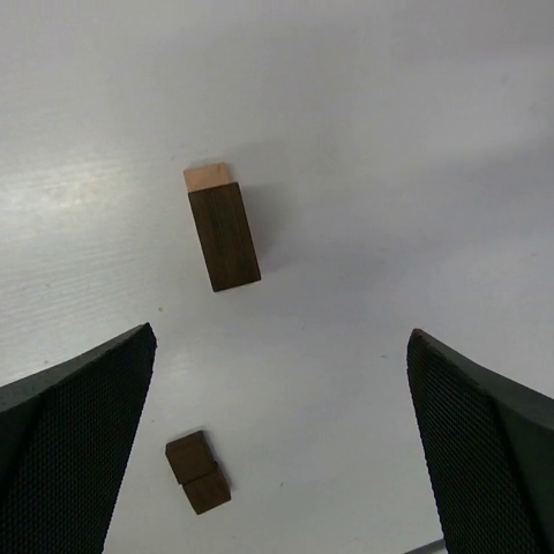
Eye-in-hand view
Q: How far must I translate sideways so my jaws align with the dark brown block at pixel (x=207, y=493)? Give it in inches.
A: Left 2.5 inches.
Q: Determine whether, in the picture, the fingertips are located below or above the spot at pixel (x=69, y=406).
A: Above.
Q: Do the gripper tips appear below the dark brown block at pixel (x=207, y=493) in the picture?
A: No.
